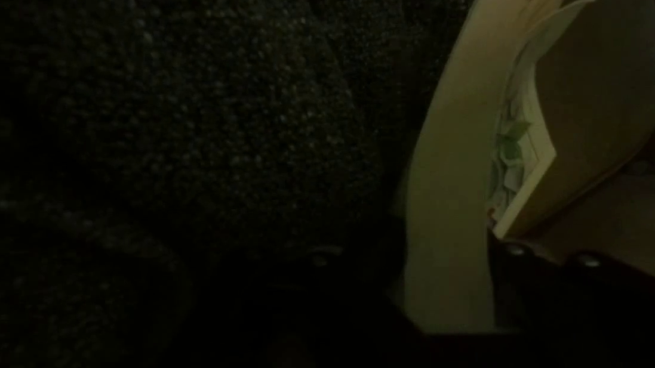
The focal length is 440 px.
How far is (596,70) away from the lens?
1.034ft

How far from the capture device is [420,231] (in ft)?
0.42

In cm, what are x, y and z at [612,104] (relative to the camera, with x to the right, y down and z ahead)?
(21.8, -6.1, 32.5)

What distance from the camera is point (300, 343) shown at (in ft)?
0.33

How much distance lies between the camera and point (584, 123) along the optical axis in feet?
1.02

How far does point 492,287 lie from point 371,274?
32mm

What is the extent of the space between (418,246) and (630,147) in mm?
311

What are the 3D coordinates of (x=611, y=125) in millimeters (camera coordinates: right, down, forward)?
(218, -45, 326)

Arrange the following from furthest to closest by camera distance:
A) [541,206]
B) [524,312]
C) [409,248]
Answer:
[541,206]
[409,248]
[524,312]

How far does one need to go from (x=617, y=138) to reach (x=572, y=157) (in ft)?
0.18

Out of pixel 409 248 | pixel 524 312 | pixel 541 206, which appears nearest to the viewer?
pixel 524 312

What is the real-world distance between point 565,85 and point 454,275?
24.4 cm

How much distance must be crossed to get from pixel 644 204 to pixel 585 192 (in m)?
0.07

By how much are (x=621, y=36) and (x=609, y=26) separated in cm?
1.6

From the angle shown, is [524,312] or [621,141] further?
[621,141]

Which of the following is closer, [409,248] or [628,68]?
[409,248]

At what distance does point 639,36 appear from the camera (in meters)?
0.34

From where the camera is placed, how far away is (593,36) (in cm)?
31.3

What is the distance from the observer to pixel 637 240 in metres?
0.33

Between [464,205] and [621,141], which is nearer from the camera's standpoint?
[464,205]

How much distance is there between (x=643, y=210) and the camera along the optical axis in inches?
13.64

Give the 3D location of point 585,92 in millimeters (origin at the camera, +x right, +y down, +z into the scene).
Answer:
(188, -67, 311)

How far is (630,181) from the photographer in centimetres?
36.0
